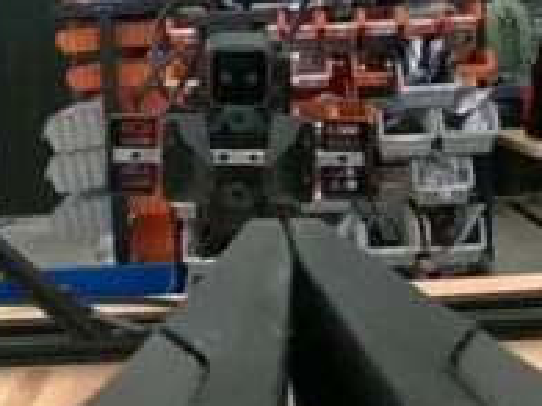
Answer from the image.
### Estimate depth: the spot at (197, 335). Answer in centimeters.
7.5 centimeters

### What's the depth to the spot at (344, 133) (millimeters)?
641 millimeters

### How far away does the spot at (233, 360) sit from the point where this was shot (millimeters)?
71 millimeters

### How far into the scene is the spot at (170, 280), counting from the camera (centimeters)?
253.8 centimeters

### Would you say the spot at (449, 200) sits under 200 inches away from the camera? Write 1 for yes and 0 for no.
1

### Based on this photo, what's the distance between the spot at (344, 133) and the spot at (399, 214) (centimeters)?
182.6 centimeters

